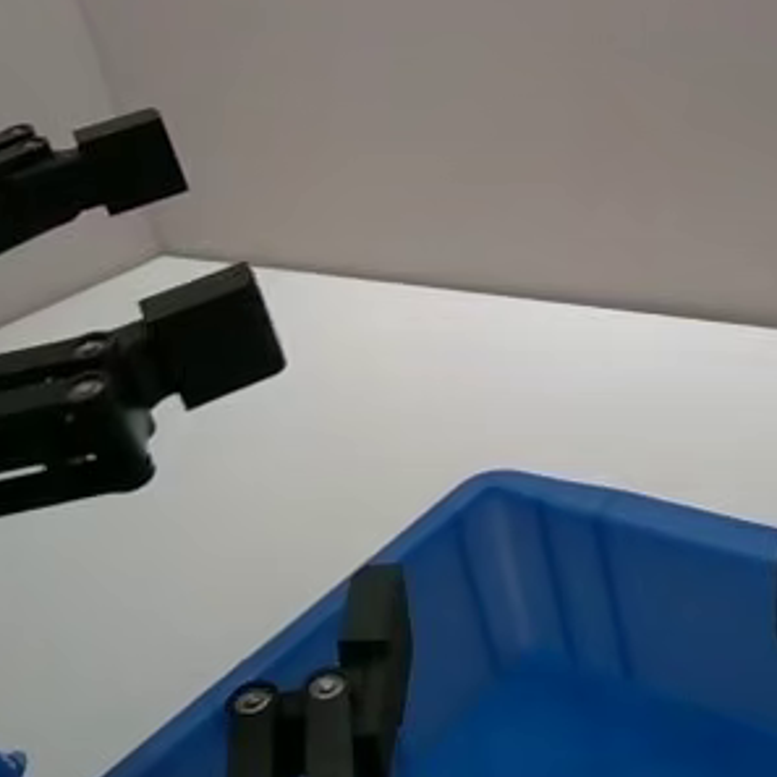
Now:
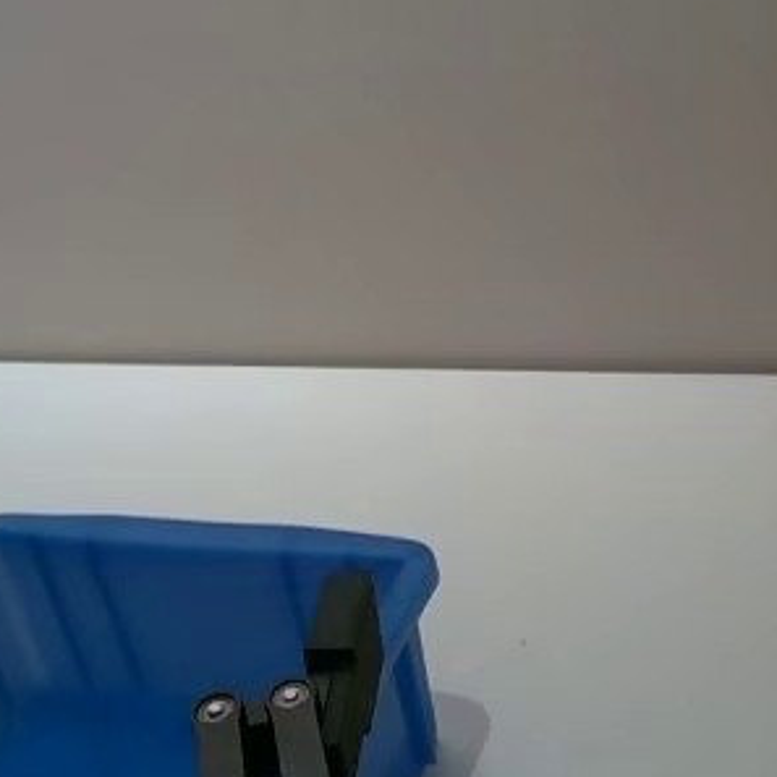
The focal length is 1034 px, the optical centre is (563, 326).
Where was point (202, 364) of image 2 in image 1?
[677, 319]
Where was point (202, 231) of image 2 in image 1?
[696, 177]
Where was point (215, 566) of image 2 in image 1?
[739, 573]
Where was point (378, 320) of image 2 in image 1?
out of view
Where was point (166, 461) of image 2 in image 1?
[644, 421]
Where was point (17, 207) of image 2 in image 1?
[512, 143]
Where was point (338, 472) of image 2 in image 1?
out of view
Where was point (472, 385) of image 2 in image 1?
out of view
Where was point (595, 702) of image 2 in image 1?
out of view
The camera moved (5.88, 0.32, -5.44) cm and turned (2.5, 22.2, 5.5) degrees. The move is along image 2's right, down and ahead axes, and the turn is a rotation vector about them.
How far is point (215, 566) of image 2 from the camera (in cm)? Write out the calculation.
Same point in image 1: (739, 573)
Lens distortion: small
With the camera's turn undone = (739, 573) rotated by (-2.5, -22.2, -5.5) degrees = (359, 624)
Parallax in x = 359 - 215 = 144 px
Pixels from centre = 359 - 563 = -204 px
Depth = (focal length × move right - pixels from centre × move ahead) / parallax = (1034 × 5.88 - (-204) × (-5.44)) / 144 = (6079.92 - 1109.76) / 144 = 4970.16 / 144 = 34.5 cm
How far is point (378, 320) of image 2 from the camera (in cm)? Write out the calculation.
Same point in image 1: out of view, so can't triangulate
Depth ≈ 59.8 cm
